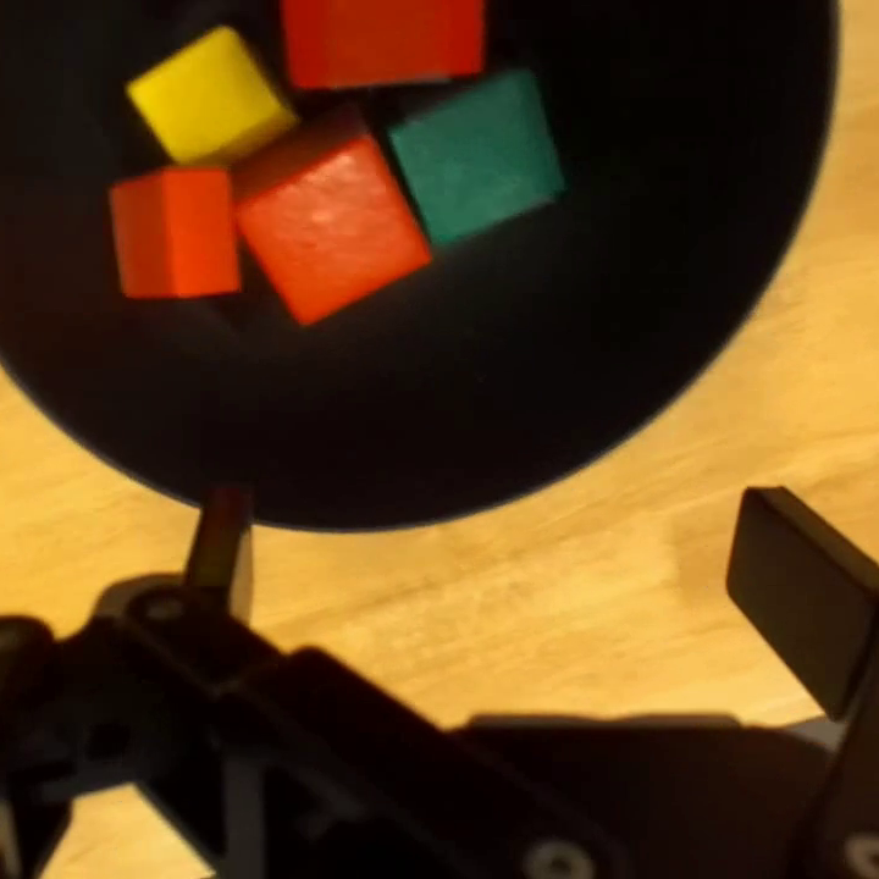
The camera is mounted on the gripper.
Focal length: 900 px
Q1. From the camera's angle, does the small yellow block located at <209, 101> head right if it's pushed at the green block located at <475, 150>?
[1] yes
[2] no
A1. [1] yes

Q2. Explaining to a person looking back at the camera: is the small yellow block located at <209, 101> on their right or left relative to the green block located at <475, 150>?
[1] right
[2] left
A2. [1] right

